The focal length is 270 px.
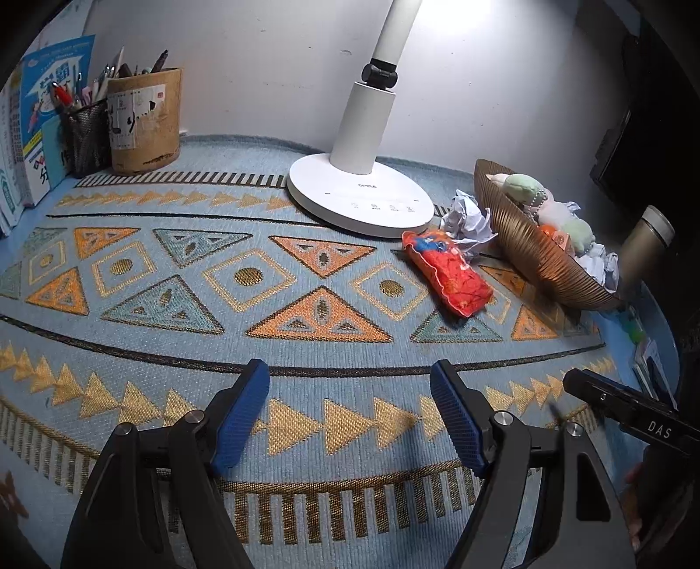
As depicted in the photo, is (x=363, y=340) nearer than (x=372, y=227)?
Yes

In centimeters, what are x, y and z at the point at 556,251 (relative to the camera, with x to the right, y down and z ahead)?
(18.3, -3.6, 18.0)

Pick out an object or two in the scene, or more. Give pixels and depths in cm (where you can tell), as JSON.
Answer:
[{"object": "gold flask", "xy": [648, 245]}, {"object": "ribbed gold bowl", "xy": [525, 245], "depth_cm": 21.1}, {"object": "red snack packet", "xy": [449, 274], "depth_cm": 19.2}, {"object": "white desk lamp", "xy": [361, 201], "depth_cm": 23.5}]

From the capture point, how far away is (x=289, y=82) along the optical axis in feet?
0.821

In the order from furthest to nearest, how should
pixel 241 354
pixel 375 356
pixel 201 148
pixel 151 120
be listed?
pixel 201 148, pixel 151 120, pixel 375 356, pixel 241 354

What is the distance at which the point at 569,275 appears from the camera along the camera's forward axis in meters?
0.180

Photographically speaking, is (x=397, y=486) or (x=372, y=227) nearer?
(x=397, y=486)

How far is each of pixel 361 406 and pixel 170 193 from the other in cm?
24.9

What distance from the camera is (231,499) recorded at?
3.25 inches

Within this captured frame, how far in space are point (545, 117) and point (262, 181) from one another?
448 millimetres

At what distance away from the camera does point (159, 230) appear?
0.174 meters

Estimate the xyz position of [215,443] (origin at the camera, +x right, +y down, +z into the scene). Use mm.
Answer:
(-39, 45, 64)

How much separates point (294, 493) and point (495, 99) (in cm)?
47.2

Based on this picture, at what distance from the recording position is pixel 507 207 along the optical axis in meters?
0.213

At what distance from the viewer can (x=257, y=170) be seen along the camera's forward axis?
0.266 metres

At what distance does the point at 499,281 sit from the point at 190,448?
280 mm

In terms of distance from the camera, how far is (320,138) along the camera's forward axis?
1.029ft

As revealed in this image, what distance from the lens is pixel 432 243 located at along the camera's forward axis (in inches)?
8.38
